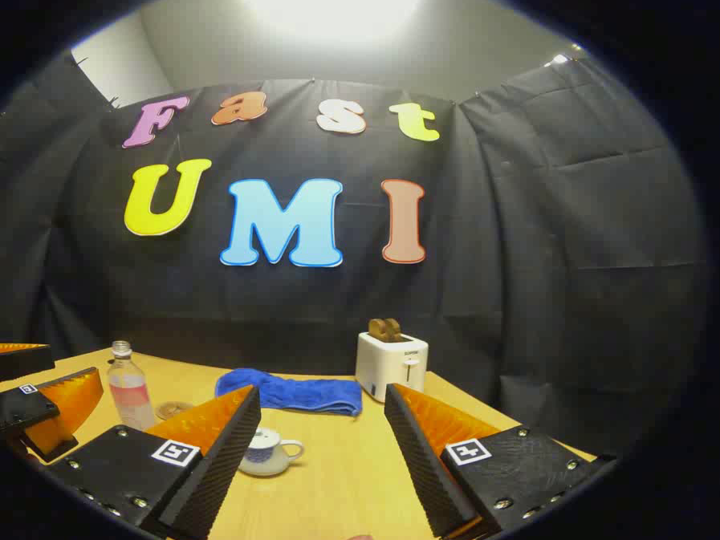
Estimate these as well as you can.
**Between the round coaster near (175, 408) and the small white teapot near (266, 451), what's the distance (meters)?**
0.296 m

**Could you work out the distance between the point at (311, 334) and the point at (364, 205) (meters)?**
0.466 m

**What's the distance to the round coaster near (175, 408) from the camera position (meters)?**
0.343 m

